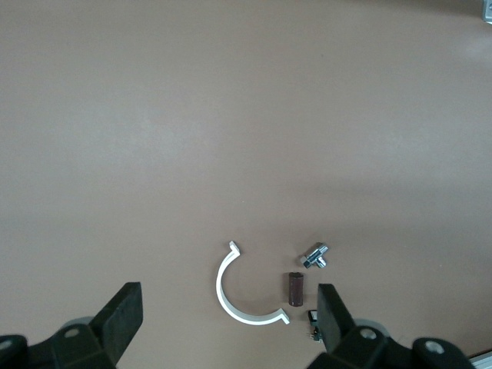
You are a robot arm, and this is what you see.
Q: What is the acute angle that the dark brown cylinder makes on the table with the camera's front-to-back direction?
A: 2 degrees
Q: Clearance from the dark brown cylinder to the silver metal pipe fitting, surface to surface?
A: 0.6 in
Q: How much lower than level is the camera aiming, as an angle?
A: 85 degrees
